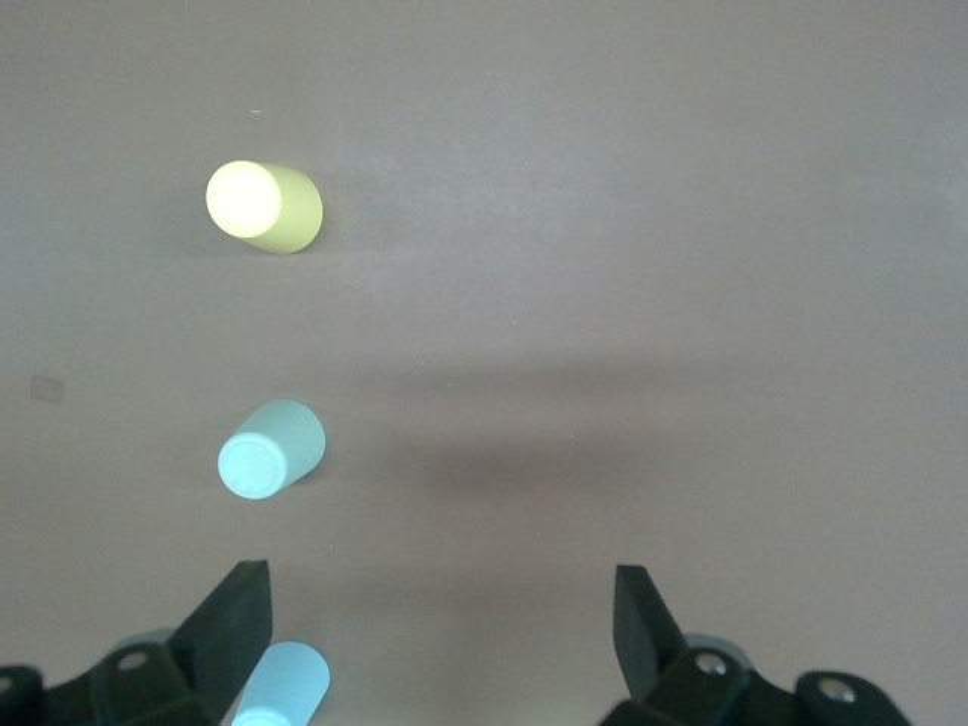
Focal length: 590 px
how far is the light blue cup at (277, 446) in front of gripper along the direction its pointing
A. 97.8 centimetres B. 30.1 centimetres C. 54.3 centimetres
B
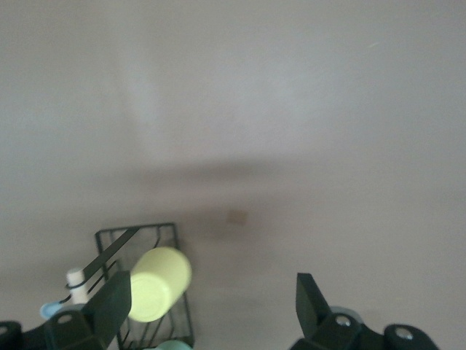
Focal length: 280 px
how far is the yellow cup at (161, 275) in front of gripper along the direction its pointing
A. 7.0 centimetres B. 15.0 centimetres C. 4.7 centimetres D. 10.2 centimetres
B
